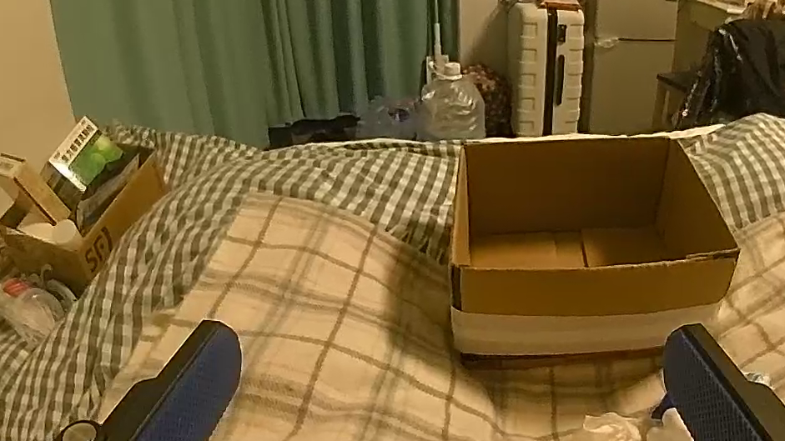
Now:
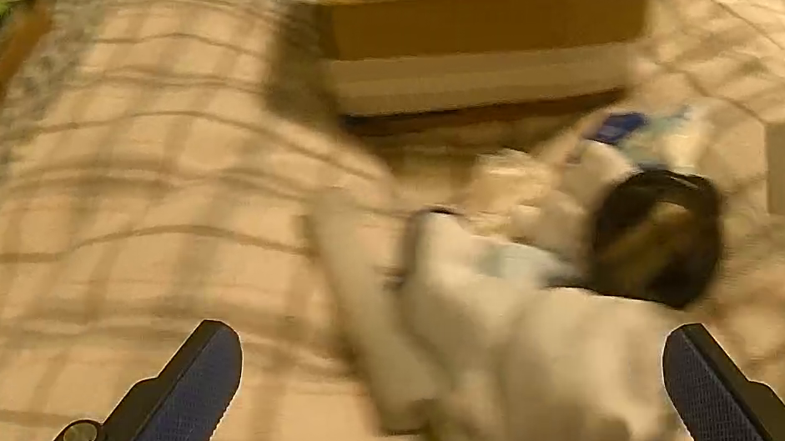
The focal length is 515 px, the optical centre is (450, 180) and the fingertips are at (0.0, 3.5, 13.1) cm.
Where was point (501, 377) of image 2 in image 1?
out of view
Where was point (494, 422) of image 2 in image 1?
out of view
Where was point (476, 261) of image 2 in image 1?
out of view
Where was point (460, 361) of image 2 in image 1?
out of view
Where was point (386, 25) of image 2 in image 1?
[505, 288]
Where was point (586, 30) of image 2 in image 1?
[677, 297]
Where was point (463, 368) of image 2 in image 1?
out of view
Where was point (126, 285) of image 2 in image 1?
out of view
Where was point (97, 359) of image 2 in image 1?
out of view
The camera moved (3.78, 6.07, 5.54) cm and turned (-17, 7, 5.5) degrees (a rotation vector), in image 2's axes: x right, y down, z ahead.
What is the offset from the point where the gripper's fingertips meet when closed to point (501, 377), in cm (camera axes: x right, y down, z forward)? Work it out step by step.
In image 1: out of view, so can't triangulate
Depth by eye ≈ 14.7 cm
Right of the camera ≈ 1.6 cm
Down from the camera ≈ 6.0 cm
Offset = (right, down, depth) - fingertips = (1.6, 6.0, 14.7) - (0.0, 3.5, 13.1) = (1.6, 2.5, 1.6) cm
Between the fingers? no
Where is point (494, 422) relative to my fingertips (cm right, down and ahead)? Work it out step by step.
In image 1: out of view, so can't triangulate
Depth by eye ≈ 14.0 cm
Right of the camera ≈ 1.3 cm
Down from the camera ≈ 7.2 cm
Offset = (right, down, depth) - fingertips = (1.3, 7.2, 14.0) - (0.0, 3.5, 13.1) = (1.3, 3.7, 0.9) cm
Between the fingers? no
